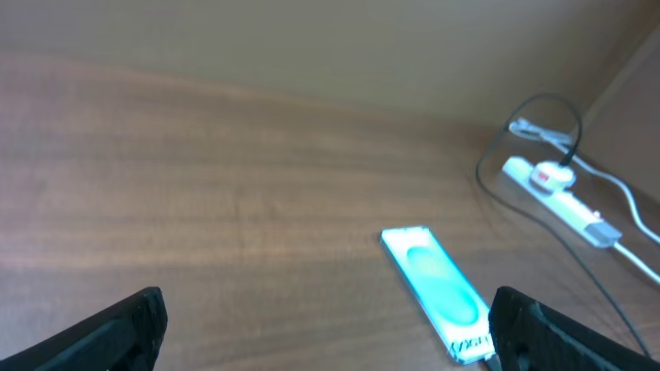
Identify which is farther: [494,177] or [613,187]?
[613,187]

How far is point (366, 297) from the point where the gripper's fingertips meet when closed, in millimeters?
216

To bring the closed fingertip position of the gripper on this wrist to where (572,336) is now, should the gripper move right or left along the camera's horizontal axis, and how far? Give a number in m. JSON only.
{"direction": "right", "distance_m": 0.050}

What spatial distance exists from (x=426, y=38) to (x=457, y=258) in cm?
44.4

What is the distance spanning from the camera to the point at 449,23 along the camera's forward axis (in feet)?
2.059

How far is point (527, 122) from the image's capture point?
2.847 ft

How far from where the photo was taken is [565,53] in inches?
29.92

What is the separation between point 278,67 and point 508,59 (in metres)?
0.505

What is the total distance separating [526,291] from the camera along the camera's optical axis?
1.219 ft

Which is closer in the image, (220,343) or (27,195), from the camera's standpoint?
(220,343)

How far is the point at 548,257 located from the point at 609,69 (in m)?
0.677

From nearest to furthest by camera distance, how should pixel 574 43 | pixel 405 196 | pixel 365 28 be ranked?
1. pixel 405 196
2. pixel 365 28
3. pixel 574 43

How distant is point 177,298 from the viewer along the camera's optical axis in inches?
9.67

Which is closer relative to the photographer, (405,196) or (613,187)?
(405,196)

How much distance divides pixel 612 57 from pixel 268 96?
0.845 m

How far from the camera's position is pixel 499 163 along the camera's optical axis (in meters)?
0.659

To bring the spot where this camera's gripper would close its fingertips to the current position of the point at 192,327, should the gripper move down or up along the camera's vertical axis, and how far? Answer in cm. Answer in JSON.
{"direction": "down", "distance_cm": 6.5}

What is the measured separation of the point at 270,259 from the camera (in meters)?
0.300

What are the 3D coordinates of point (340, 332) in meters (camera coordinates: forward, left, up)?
(0.264, -0.008, -0.116)

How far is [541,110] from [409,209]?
656mm

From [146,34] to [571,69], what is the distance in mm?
911

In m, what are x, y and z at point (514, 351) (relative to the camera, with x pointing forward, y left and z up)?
(0.085, -0.047, -0.043)

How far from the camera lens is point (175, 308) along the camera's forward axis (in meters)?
0.239

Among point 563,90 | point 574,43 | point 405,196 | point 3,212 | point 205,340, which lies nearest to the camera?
point 205,340

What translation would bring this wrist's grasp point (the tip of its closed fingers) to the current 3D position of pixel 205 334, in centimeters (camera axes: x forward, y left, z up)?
(13.5, 8.6, -6.9)

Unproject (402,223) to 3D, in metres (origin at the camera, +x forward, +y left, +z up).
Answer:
(0.405, -0.087, -0.045)

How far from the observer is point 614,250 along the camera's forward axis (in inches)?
20.12
